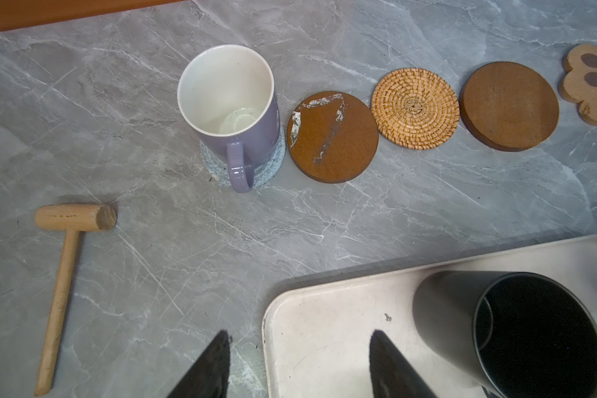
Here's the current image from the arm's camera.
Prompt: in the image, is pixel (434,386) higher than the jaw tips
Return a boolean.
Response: false

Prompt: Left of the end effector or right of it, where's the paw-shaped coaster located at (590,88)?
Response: right

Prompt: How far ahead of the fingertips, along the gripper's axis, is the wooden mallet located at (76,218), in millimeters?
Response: approx. 167 millimeters

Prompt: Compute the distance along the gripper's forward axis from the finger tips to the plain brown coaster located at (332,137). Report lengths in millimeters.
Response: approx. 231 millimeters

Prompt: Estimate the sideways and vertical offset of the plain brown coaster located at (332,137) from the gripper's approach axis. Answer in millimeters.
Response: right 36 millimeters / up 24 millimeters

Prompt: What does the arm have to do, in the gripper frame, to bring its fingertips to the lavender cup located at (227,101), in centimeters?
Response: left 8.4 centimeters / up 6.1 centimeters / forward 23.8 centimeters

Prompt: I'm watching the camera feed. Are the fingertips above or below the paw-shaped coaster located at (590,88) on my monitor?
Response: below

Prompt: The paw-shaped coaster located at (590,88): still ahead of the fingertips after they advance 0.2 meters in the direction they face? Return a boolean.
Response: true

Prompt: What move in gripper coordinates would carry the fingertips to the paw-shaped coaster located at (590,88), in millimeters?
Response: right 352 millimeters / up 72 millimeters / forward 264 millimeters

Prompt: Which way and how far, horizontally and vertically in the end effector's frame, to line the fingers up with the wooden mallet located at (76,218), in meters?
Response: left 0.241 meters / down 0.042 meters

